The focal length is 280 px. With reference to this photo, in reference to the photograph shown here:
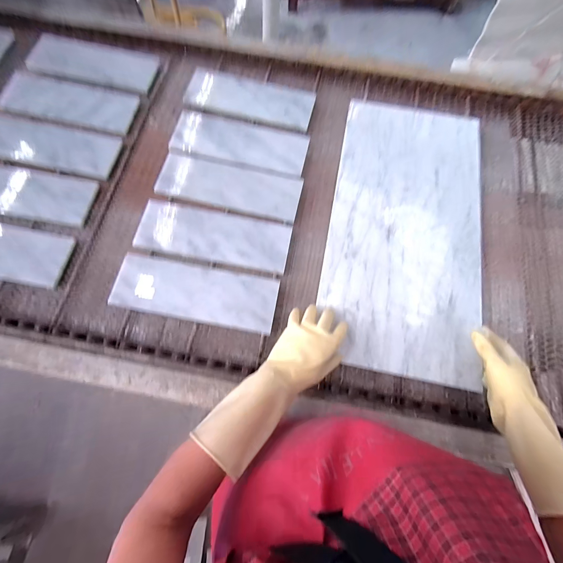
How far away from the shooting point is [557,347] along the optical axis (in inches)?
22.48

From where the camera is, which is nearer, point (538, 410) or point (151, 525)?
point (151, 525)

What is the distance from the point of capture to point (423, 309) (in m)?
0.54

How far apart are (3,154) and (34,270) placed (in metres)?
0.32

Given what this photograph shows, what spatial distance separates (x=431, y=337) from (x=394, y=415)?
0.511 feet

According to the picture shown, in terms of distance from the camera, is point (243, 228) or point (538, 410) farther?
point (243, 228)

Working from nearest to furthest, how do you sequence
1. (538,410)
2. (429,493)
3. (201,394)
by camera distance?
(429,493)
(538,410)
(201,394)

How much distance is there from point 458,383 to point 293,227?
42.3cm

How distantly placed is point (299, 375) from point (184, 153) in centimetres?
54.8

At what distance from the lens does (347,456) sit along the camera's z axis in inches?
12.09

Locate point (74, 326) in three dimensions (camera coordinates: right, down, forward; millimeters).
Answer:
(-378, 82, 514)

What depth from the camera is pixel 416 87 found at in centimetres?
75.2

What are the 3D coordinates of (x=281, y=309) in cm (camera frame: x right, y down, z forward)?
(0.0, 5.4, 55.0)

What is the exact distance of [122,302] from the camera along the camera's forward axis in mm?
519

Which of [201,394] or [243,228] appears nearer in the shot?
[201,394]

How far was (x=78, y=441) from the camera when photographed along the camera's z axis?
112.8 cm

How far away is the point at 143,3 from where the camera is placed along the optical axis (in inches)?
62.77

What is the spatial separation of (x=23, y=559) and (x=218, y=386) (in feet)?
4.17

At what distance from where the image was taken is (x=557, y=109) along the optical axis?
75.8 centimetres

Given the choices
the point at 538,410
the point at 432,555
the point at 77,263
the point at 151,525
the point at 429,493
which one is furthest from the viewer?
the point at 77,263

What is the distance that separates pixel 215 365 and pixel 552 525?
48.4 centimetres

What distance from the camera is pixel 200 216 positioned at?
0.59m

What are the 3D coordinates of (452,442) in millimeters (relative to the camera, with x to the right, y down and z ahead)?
(290, 273, 476)
